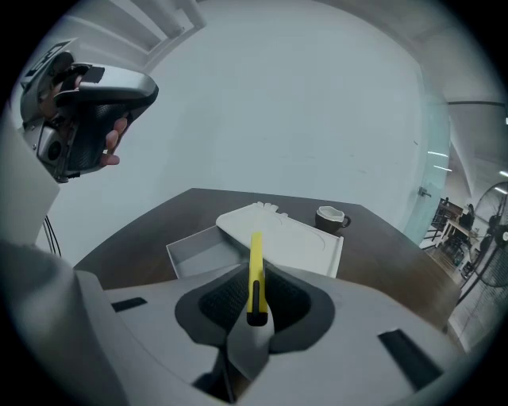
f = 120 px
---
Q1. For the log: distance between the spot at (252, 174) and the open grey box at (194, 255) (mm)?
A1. It comes to 607 millimeters.

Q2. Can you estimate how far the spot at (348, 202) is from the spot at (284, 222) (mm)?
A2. roughly 805 millimeters

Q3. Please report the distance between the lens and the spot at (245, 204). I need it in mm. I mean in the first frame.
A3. Approximately 608 millimeters.

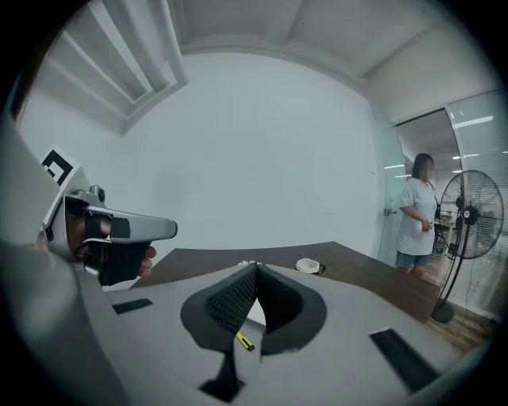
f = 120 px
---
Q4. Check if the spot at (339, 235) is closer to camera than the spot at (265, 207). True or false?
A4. false

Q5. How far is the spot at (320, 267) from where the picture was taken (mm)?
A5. The spot at (320, 267) sits about 485 millimeters away.

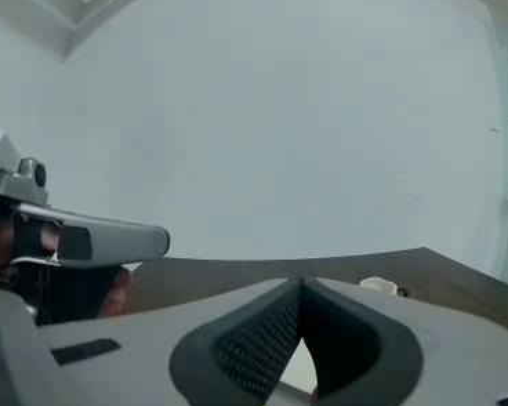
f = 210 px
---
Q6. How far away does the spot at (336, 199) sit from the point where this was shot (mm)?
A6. Looks like 821 millimeters.

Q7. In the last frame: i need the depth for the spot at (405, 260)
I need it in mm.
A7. The depth is 743 millimeters.

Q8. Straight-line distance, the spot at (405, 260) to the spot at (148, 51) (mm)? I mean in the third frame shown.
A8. About 1416 millimeters apart.

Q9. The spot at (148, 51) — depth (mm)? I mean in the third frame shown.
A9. Roughly 739 millimeters from the viewpoint.

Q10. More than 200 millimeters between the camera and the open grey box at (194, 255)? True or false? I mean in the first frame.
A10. true

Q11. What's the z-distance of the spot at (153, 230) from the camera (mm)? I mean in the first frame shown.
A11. Looks like 328 millimeters.

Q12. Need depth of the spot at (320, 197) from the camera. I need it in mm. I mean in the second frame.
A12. 902 millimeters or so.

